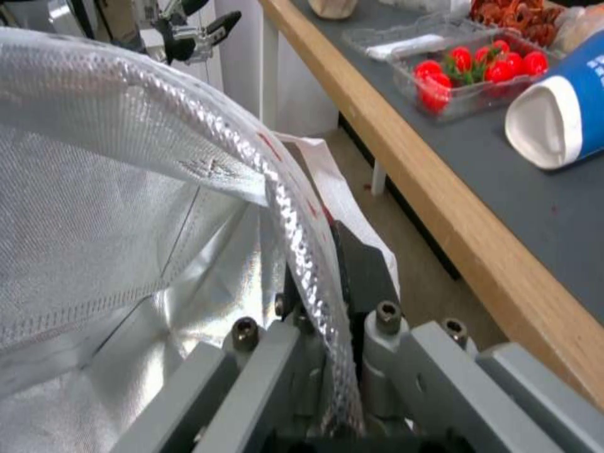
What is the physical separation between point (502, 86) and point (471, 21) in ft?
0.654

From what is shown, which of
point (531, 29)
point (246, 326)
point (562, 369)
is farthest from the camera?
point (531, 29)

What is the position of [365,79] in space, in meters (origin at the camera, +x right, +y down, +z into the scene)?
(0.074, -0.131, 0.357)

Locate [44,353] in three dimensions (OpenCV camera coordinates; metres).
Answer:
(-0.146, 0.054, 0.170)

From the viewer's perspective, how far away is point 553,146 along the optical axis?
0.818ft

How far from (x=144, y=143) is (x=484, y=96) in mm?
321

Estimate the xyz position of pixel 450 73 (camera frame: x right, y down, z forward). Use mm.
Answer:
(166, -130, 339)

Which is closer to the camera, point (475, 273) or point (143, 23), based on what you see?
point (475, 273)

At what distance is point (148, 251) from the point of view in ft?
0.612

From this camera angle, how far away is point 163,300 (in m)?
0.200

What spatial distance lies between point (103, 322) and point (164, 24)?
0.364 m

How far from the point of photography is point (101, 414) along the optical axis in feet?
0.586

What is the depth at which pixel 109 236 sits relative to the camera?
17.2 centimetres

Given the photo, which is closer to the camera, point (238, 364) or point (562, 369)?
point (238, 364)

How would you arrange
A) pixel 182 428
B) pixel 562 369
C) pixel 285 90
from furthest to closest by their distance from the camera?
1. pixel 285 90
2. pixel 562 369
3. pixel 182 428

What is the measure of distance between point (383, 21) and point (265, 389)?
1.721 feet

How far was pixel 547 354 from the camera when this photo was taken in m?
0.166

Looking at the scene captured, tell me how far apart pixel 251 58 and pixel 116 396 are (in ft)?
4.462

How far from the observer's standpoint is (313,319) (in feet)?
0.286

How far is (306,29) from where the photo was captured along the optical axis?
1.489 feet

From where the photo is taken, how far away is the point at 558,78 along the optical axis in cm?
23.9

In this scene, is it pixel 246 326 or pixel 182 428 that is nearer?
pixel 182 428

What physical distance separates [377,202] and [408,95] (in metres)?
1.057
